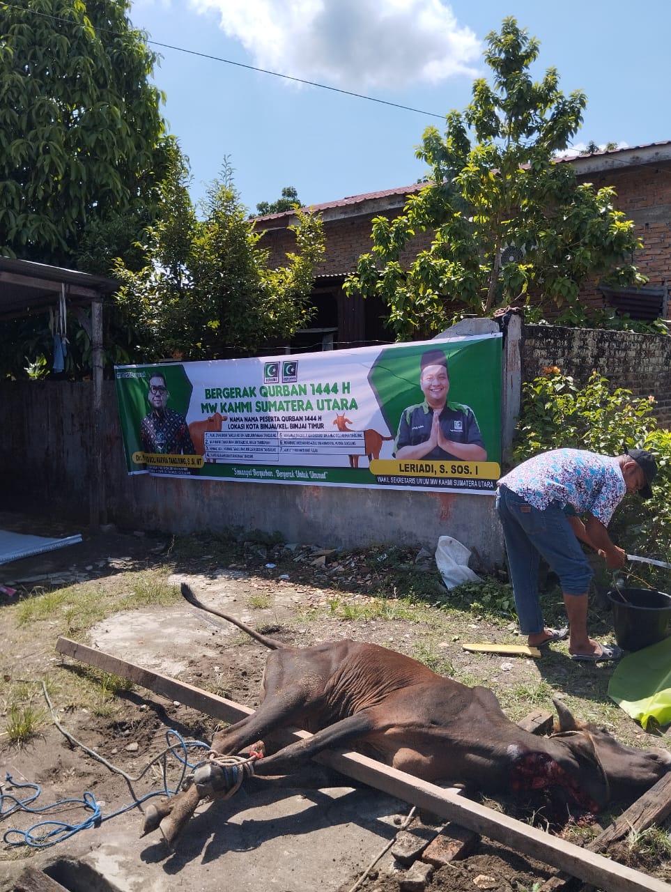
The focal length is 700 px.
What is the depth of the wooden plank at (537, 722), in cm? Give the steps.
Edges: (517, 723), (553, 723)
Real span ≈ 18.1 cm
Span in the image = 553 - 517 = 36 px
Distance = focal length × real span / span in the image = 700 × 18.1 / 36 = 351.9 cm
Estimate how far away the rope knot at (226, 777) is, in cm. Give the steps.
Edges: (191, 779), (254, 775)
Real span ≈ 26.4 cm
Span in the image = √((254 - 191)² + (779 - 775)²) = 63 px
Distance = focal length × real span / span in the image = 700 × 26.4 / 63 = 293.3 cm
